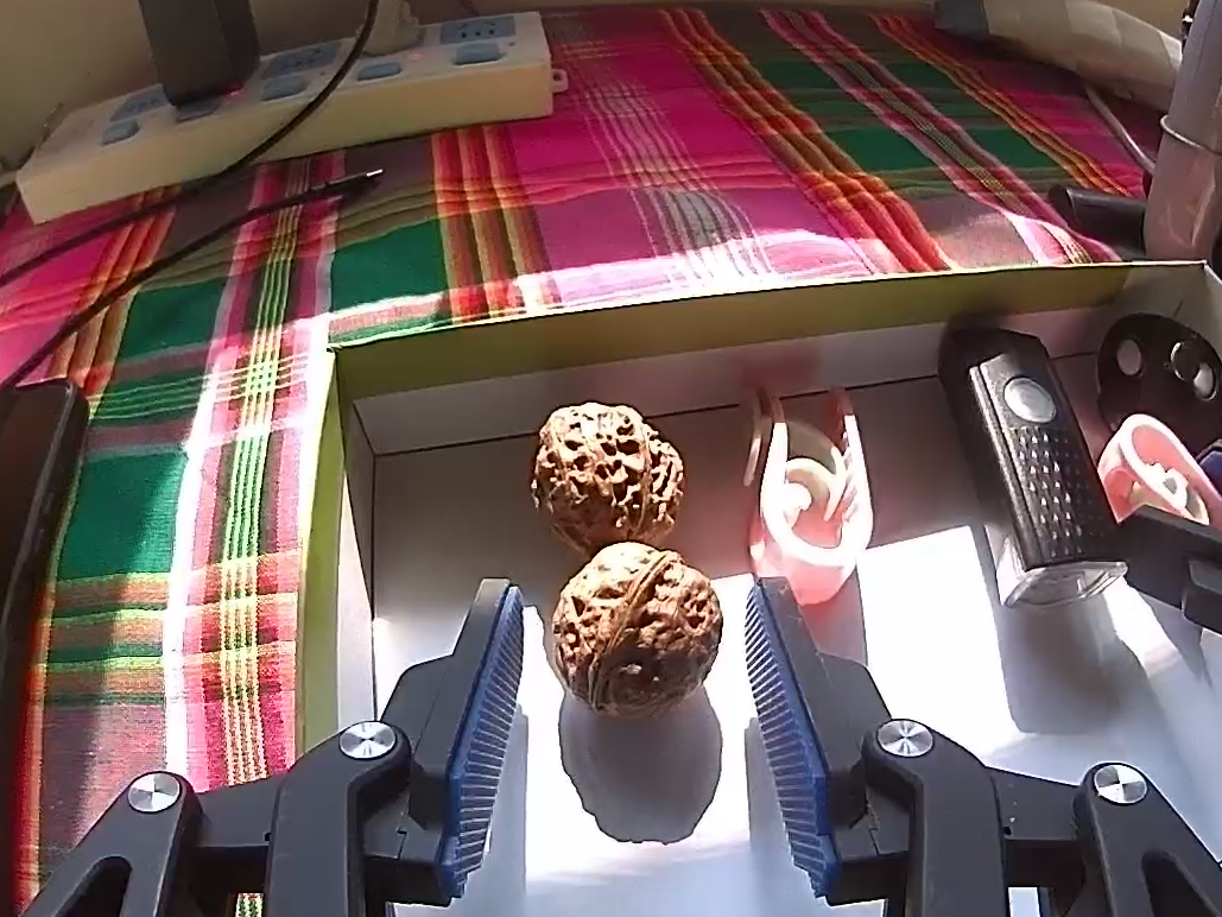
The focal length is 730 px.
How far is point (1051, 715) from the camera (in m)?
0.12
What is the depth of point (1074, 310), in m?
0.17
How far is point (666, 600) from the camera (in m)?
0.12
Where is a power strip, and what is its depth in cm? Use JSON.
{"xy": [470, 69], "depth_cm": 26.3}
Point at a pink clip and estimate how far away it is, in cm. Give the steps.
Pixel: (814, 487)
Edges: (805, 423), (814, 604)
Size in pixels = √((814 − 805)² + (604 − 423)²) = 181 px
Actual size ≈ 3.7 cm
Distance from the camera = focal length × actual size ÷ size in pixels = 730 × 3.7 ÷ 181 = 14.9 cm
